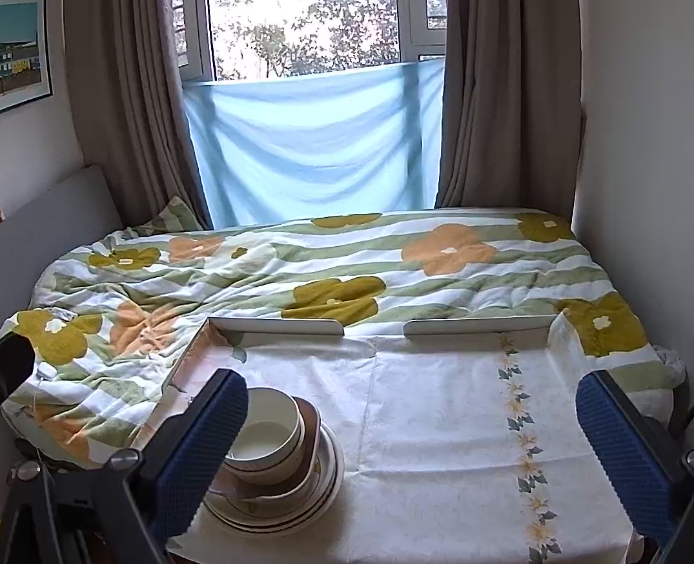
1. Give the depth of point 225,9 relative to the camera. Use metres.
1.365 meters
2. Give the depth of point 579,357 relative to the camera. Use metres.
0.486 meters
3. Give the depth of point 494,17 relative to the camera. Use metres.
1.104 meters
4. Give the depth of point 106,214 relative to the camera. Use metres.
1.537 meters
5. Give the depth of point 155,212 relative to the camera. Use metres.
1.700 meters
